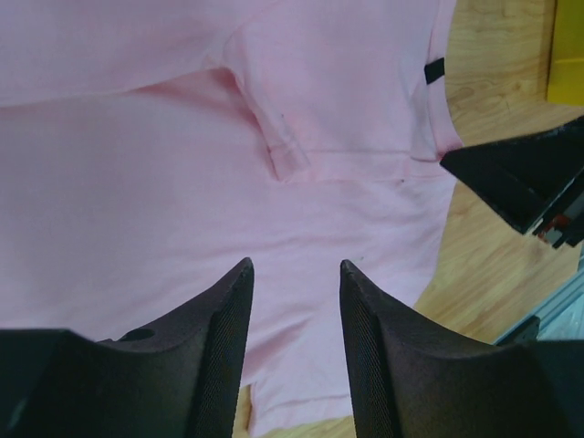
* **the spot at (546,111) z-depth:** 432 mm
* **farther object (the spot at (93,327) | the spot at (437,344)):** the spot at (93,327)
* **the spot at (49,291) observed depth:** 197 mm
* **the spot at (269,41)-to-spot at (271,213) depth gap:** 38 mm
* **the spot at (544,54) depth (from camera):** 395 mm
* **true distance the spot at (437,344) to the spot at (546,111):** 485 mm
